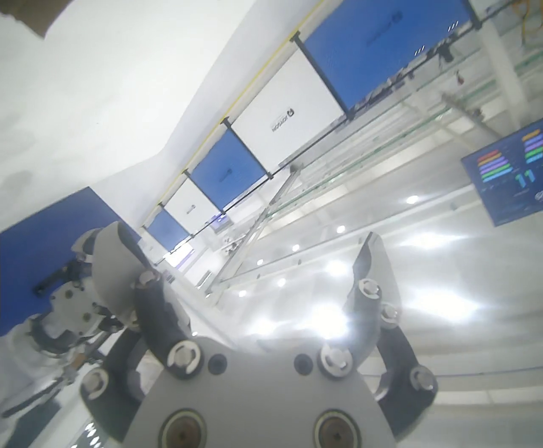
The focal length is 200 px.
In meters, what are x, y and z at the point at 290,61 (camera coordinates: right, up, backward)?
(0.333, 2.030, -2.467)

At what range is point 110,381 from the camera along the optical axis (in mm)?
64

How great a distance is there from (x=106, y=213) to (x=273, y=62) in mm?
2872

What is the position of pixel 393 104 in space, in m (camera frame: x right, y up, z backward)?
(3.095, 2.847, -4.668)

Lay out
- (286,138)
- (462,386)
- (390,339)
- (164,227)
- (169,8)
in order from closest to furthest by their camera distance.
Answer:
(390,339)
(169,8)
(286,138)
(462,386)
(164,227)

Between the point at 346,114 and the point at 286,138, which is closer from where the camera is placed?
the point at 346,114

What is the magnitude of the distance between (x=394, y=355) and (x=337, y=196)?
6.22 meters

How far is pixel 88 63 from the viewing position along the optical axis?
0.24m

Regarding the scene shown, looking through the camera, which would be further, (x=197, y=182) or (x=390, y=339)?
(x=197, y=182)

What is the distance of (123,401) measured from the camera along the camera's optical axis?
0.199ft

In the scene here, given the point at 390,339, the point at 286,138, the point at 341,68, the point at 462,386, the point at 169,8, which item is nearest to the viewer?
the point at 390,339

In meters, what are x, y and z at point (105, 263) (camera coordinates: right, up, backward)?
(-0.066, -0.016, -0.082)

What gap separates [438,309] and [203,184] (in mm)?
4942

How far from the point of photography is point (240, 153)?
3.42m

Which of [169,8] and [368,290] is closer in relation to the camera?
[368,290]

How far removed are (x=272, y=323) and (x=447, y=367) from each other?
3.85m

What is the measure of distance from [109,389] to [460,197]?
203.73 inches

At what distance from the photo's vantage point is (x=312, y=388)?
0.174 feet

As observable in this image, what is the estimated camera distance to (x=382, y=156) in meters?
5.01

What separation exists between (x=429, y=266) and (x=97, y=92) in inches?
192.69

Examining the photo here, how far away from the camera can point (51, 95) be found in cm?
23.5

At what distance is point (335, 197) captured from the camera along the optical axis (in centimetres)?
588.5

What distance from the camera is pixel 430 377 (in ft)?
0.21
